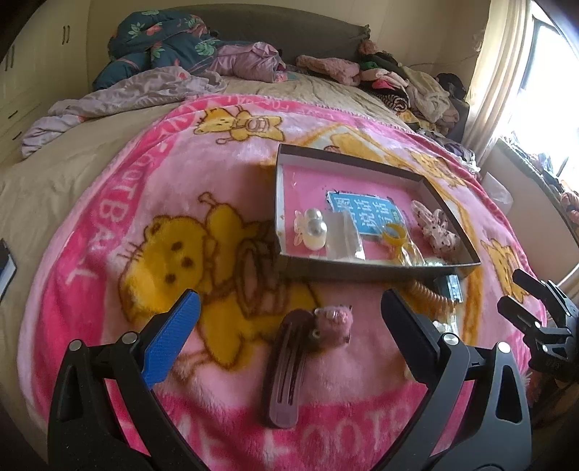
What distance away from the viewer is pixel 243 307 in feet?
0.630

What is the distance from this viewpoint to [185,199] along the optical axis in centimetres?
26.7

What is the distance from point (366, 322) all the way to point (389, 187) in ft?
0.919

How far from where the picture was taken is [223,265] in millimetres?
216

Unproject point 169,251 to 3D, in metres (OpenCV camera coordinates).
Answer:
(-0.127, 0.022, 0.213)

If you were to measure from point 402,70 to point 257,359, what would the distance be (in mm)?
2196

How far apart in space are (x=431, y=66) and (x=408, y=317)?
8.629 ft

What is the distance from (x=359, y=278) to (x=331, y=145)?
33.8cm

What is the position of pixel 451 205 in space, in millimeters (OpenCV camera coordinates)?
(374, -59, 411)

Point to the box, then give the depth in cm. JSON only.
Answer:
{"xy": [366, 270], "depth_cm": 20.8}

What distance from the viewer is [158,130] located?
382 millimetres

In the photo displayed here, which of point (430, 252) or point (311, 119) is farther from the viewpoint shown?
point (311, 119)

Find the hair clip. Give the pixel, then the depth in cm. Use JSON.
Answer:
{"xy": [290, 366], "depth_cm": 16.1}

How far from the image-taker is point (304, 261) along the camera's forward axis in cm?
19.4

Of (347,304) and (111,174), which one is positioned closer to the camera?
(347,304)

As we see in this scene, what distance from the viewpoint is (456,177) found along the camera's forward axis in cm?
54.6

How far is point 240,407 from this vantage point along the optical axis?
0.132 m

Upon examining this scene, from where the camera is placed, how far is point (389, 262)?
0.846 ft

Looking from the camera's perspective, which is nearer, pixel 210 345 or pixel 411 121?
pixel 210 345
